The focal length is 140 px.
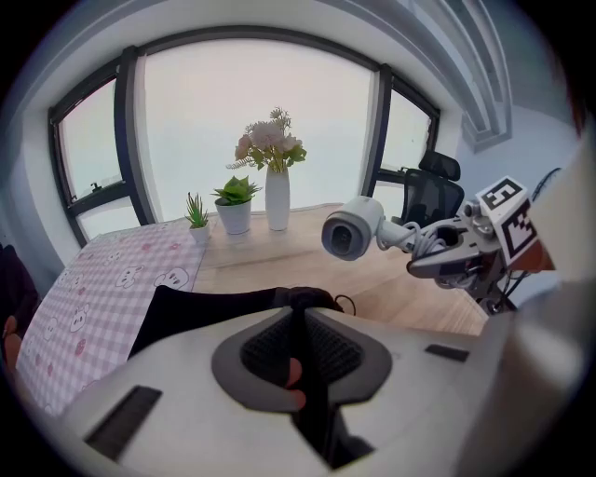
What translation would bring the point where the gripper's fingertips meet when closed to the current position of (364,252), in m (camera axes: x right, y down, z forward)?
(0.079, -0.035, 0.064)

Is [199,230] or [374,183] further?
[374,183]

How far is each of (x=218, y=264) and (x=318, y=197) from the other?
92.9cm

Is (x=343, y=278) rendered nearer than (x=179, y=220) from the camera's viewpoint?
Yes

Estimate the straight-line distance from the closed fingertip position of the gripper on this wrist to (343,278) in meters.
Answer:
0.207

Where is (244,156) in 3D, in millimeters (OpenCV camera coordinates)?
(-133, -202, 308)

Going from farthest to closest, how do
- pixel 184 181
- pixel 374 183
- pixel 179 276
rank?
pixel 374 183
pixel 184 181
pixel 179 276

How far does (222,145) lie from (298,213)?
65.3cm

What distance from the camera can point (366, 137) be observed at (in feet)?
2.959

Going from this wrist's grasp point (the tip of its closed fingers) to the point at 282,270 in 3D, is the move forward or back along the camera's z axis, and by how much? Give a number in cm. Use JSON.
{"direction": "forward", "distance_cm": 19.3}

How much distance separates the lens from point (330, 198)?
111.6 centimetres

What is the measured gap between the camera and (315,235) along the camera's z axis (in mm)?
433

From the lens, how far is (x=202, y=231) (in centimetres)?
35.0

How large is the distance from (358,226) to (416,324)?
0.775 ft

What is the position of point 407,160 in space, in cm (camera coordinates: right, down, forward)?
(109.7, -78.2, 109.5)

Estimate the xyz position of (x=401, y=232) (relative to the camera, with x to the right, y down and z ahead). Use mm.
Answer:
(151, -9, 178)

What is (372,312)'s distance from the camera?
0.735 ft

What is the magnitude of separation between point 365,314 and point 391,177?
135.9 cm

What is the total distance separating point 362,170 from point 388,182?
1.093 feet

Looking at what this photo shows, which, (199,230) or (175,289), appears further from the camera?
(199,230)

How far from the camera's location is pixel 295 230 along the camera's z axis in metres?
0.451

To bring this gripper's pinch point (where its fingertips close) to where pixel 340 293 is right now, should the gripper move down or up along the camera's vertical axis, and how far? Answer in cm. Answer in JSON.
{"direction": "down", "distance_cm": 5.6}

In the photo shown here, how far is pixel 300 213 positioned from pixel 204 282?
41.8 centimetres

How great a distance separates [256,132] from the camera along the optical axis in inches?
9.83

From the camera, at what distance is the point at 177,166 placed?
25.65 inches

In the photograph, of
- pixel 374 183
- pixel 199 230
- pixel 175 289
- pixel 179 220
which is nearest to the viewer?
pixel 175 289

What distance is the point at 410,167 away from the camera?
1148mm
